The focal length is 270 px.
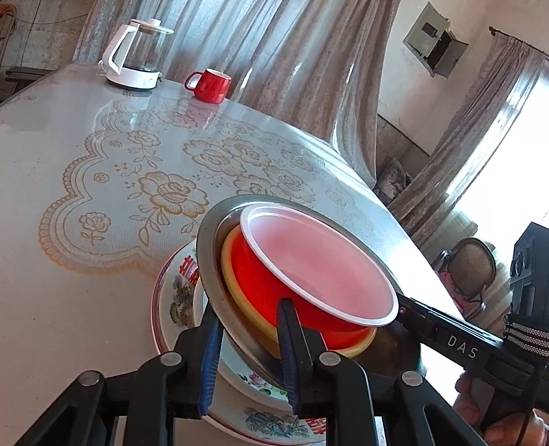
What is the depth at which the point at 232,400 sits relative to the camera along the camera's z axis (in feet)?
0.44

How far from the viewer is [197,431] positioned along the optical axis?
136 mm

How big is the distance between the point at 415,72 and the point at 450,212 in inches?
53.93

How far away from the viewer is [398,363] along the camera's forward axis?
0.502 ft

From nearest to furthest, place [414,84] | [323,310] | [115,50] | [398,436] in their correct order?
1. [398,436]
2. [323,310]
3. [115,50]
4. [414,84]

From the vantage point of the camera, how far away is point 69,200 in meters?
0.22

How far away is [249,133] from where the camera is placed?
636 millimetres

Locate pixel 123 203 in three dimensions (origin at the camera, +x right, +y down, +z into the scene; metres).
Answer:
(-0.159, -0.022, 0.259)

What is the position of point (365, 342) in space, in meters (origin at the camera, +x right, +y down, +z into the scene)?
(0.052, 0.066, 0.138)

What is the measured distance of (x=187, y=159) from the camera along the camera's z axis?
15.68 inches

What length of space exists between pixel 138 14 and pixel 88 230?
1809 millimetres

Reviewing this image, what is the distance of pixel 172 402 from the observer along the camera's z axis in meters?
0.06

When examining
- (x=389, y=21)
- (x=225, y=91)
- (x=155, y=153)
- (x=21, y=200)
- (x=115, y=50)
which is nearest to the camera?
(x=21, y=200)

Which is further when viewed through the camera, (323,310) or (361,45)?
(361,45)

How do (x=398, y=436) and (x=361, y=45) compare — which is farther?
(x=361, y=45)

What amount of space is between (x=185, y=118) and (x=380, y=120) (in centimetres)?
240.3

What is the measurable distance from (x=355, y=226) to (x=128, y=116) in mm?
482

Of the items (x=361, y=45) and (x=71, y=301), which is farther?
(x=361, y=45)

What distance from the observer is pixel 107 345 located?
0.15 meters

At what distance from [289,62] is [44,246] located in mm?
1885

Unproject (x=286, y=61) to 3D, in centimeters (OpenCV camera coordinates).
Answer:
(10.6, -111.1, 165.2)

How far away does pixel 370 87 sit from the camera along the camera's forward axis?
182.0 cm

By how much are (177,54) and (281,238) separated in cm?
179.8
